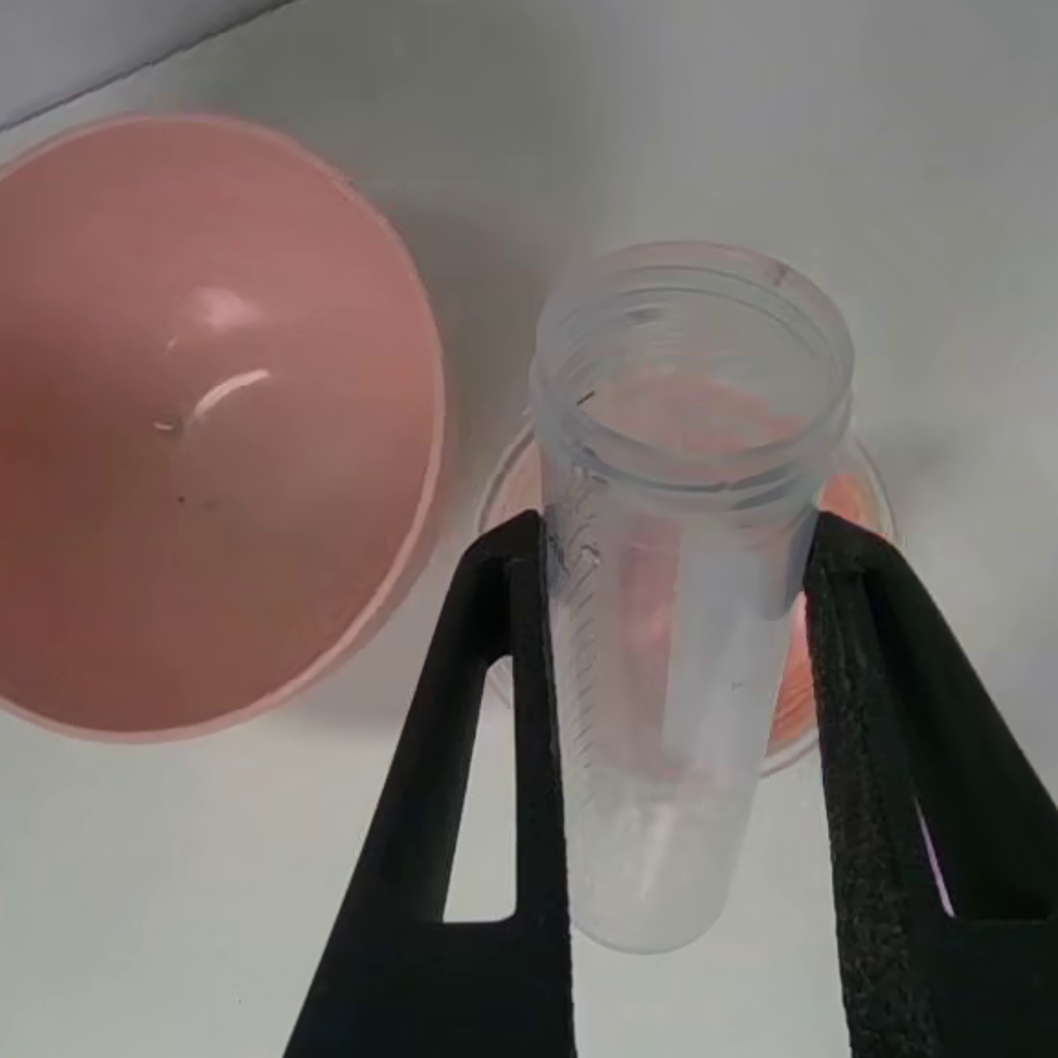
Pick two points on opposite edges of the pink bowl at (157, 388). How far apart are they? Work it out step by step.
Physical span ≈ 15.0 cm
Opposite edges: (140, 119), (167, 735)
Span in the image = sqrt((167 - 140)^2 + (735 - 119)^2) = 617 px
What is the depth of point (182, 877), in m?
0.353
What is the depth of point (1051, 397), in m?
0.313
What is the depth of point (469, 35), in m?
0.351
